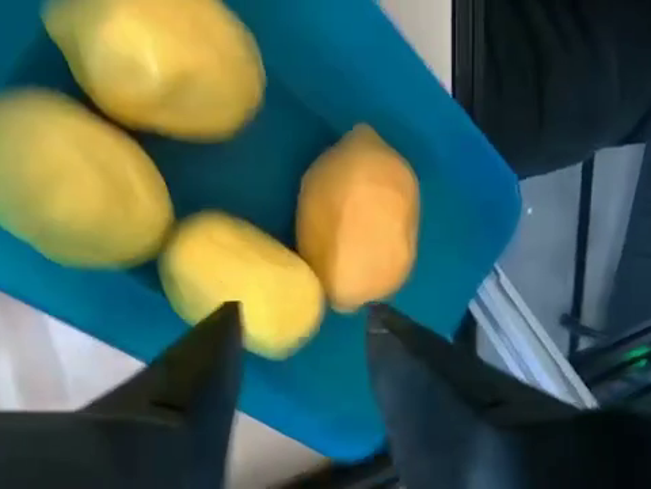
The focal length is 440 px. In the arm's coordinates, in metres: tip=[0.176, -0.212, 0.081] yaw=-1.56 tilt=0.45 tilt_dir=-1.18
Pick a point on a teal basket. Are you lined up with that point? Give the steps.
Teal basket: pixel (349, 74)
Spot straight below the gripper: (260, 292)
Error right in the picture ~ 0.054 m
Error up in the picture ~ 0.074 m
Picture right, in the arm's axes = (cos(yaw), sin(yaw)) = (cos(-1.56), sin(-1.56)) = (0.011, -1.000)
Picture up, in the arm's axes = (-sin(yaw), cos(yaw)) = (1.000, 0.011)
Move = error right * picture right + error up * picture up = 0.054 * (0.011, -1.000) + 0.074 * (1.000, 0.011) = (0.075, -0.053) m
Goal = tip + move = (0.176, -0.212) + (0.075, -0.053) = (0.251, -0.265) m
Length of the move = sqrt(0.075**2 + (-0.053)**2) = 0.092 m
Lined up (within 0.02 m)? 0.092 >= 0.02, so no
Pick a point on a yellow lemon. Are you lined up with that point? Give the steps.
Yellow lemon: pixel (58, 177)
Spot straight below the gripper: (260, 292)
Error right in the picture ~ -0.055 m
Error up in the picture ~ 0.037 m
Picture right, in the arm's axes = (cos(yaw), sin(yaw)) = (cos(-1.56), sin(-1.56)) = (0.011, -1.000)
Picture up, in the arm's axes = (-sin(yaw), cos(yaw)) = (1.000, 0.011)
Move = error right * picture right + error up * picture up = -0.055 * (0.011, -1.000) + 0.037 * (1.000, 0.011) = (0.036, 0.055) m
Goal = tip + move = (0.176, -0.212) + (0.036, 0.055) = (0.212, -0.157) m
Length of the move = sqrt(0.036**2 + 0.055**2) = 0.066 m
Lined up (within 0.02 m)? 0.066 >= 0.02, so no
